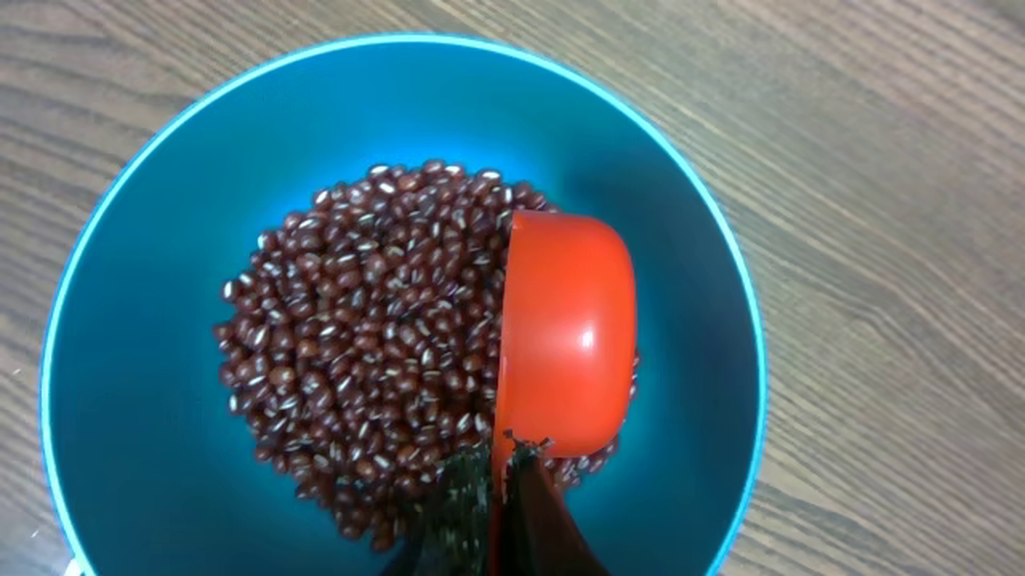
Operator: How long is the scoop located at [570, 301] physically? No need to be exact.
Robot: ~0.05 meters
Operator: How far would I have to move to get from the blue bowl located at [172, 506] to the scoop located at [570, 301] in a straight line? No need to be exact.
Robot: ~0.12 meters
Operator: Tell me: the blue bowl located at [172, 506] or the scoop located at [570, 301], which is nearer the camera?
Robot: The scoop
